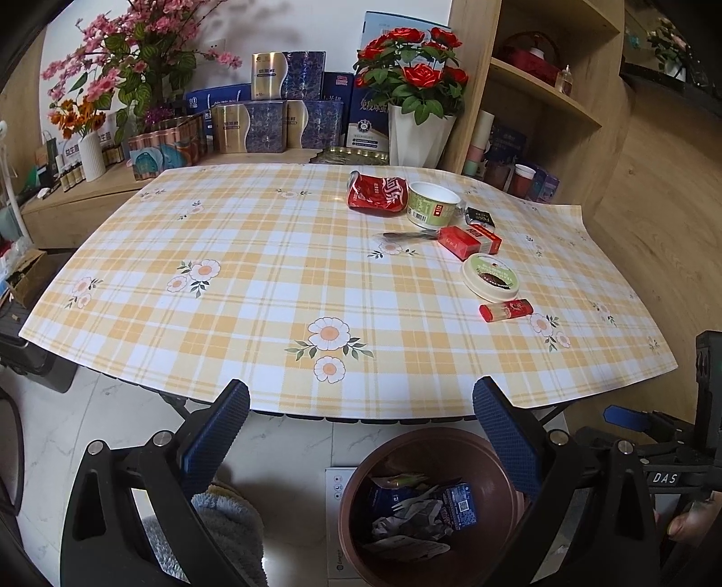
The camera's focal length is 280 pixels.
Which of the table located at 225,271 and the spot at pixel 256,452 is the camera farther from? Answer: the spot at pixel 256,452
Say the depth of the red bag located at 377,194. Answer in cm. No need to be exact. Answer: approx. 43 cm
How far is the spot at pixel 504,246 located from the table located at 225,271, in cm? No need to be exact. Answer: approx. 43 cm
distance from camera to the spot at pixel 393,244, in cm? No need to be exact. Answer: approx. 38 cm
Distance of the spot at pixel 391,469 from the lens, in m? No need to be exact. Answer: approx. 0.40 m
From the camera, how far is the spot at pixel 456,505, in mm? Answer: approx. 353 mm
